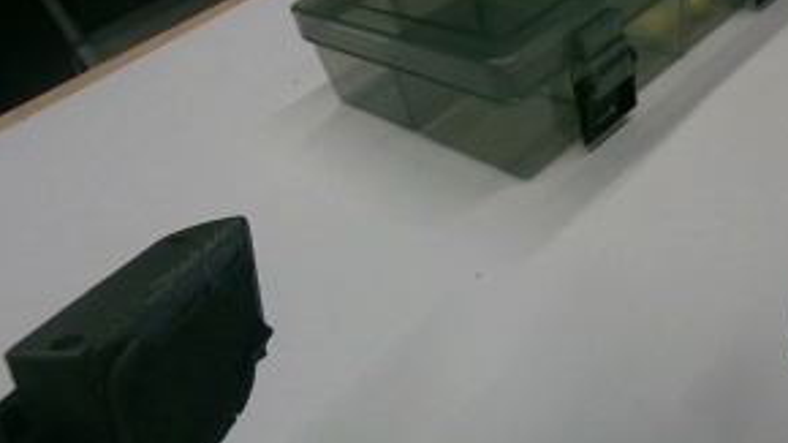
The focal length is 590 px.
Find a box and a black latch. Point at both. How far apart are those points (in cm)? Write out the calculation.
Box: at (495, 44), depth ≈ 18.5 cm
Black latch: at (604, 55), depth ≈ 19.4 cm
Offset across the image ≈ 3.6 cm
Depth offset = 19.4 - 18.5 = 0.9 cm
Total distance = sqrt(offset across the image^2 + depth offset^2) = sqrt(3.6^2 + 0.9^2) = 3.7 cm
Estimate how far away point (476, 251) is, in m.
0.190
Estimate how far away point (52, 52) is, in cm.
141.9
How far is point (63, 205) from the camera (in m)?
0.270
